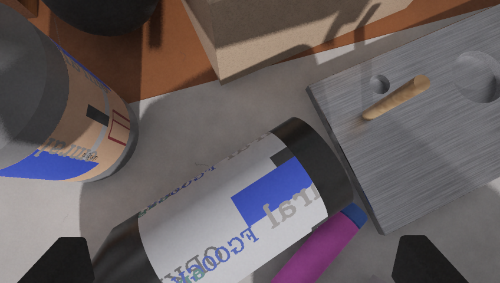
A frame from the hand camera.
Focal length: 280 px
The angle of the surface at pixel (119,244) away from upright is 50°.
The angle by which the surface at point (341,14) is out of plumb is 0°.
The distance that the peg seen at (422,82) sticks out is 52 mm.
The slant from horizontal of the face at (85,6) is 64°.
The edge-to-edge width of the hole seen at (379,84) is 13 mm.
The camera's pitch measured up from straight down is 11°.
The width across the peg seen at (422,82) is 7 mm.
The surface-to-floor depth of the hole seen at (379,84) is 7 mm.
